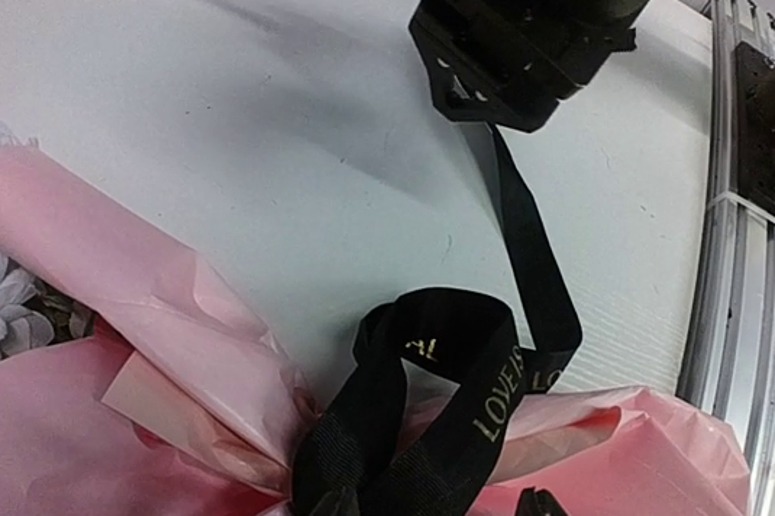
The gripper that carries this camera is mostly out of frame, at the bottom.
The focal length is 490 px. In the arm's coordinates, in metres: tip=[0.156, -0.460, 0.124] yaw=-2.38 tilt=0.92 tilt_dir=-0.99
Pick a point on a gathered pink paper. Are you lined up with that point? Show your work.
Gathered pink paper: at (123, 515)
Going straight down, the gripper lands at: (418, 503)
Offset right in the image ~ -0.084 m
Offset up in the image ~ -0.013 m
Image right, in the arm's axes = (cos(yaw), sin(yaw)) = (cos(-2.38), sin(-2.38)) = (-0.724, -0.690)
Image up, in the arm's axes = (-sin(yaw), cos(yaw)) = (0.690, -0.724)
Move = offset right * image right + offset up * image up = -0.084 * (-0.724, -0.690) + (-0.013) * (0.690, -0.724) = (0.052, 0.067) m
Target = tip + move = (0.156, -0.460) + (0.052, 0.067) = (0.208, -0.393) m
Length of the move = sqrt(0.052**2 + 0.067**2) = 0.085 m
Lined up (within 0.02 m)? 0.085 >= 0.02, so no
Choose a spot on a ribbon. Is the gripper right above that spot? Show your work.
Ribbon: at (532, 261)
Going straight down, the gripper lands at: (418, 503)
Offset right in the image ~ 0.074 m
Offset up in the image ~ 0.118 m
Image right, in the arm's axes = (cos(yaw), sin(yaw)) = (cos(-2.38), sin(-2.38)) = (-0.724, -0.690)
Image up, in the arm's axes = (-sin(yaw), cos(yaw)) = (0.690, -0.724)
Move = offset right * image right + offset up * image up = 0.074 * (-0.724, -0.690) + 0.118 * (0.690, -0.724) = (0.028, -0.136) m
Target = tip + move = (0.156, -0.460) + (0.028, -0.136) = (0.184, -0.596) m
Length of the move = sqrt(0.028**2 + (-0.136)**2) = 0.139 m
Lined up (within 0.02 m)? 0.139 >= 0.02, so no
